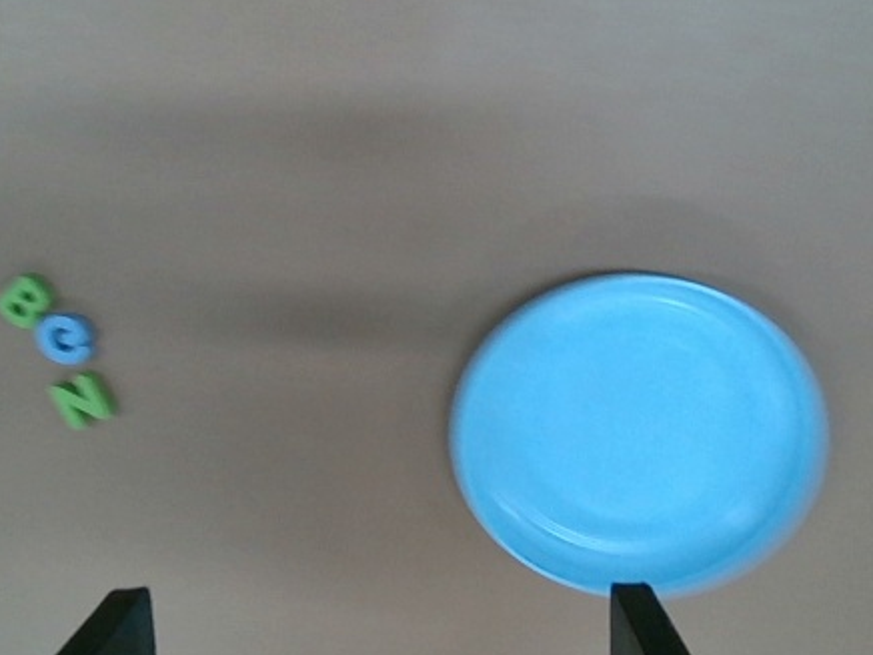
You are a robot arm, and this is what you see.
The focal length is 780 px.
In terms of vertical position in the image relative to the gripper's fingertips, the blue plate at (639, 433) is further up.
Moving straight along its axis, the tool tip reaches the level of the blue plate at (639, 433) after 28 centimeters.
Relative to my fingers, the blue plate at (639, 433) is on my right.
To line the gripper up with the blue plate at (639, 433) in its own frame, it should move 13 centimeters right and 4 centimeters down.
